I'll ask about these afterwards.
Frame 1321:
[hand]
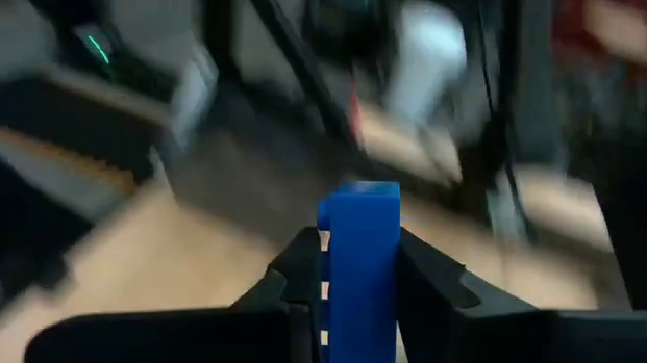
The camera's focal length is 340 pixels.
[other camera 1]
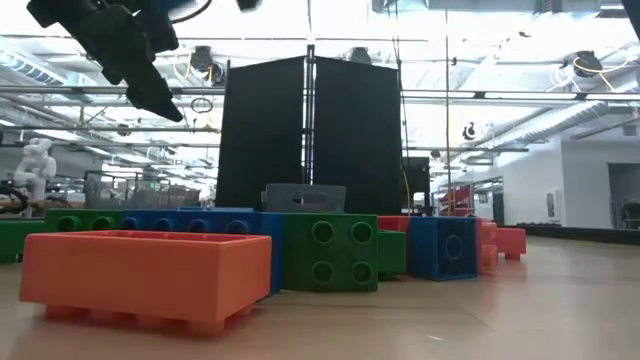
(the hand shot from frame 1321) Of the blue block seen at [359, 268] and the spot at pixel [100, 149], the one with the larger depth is the spot at pixel [100, 149].
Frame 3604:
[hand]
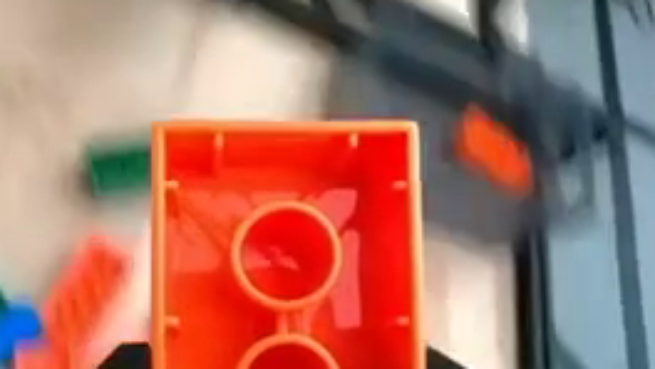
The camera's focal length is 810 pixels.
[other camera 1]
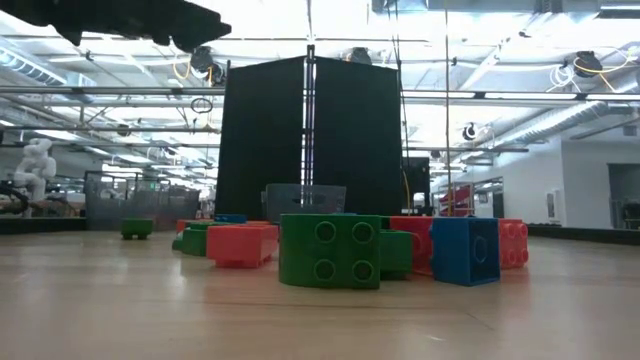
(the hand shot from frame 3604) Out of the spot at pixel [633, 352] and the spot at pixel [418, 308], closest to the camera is the spot at pixel [418, 308].
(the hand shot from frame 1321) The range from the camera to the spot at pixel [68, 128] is 43cm.
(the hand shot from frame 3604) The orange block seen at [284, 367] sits 10cm from the camera.
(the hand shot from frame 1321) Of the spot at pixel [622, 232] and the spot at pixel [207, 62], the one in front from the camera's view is the spot at pixel [622, 232].
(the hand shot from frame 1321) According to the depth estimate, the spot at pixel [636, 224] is 18cm from the camera.
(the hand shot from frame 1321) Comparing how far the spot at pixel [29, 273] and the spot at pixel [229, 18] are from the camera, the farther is the spot at pixel [229, 18].
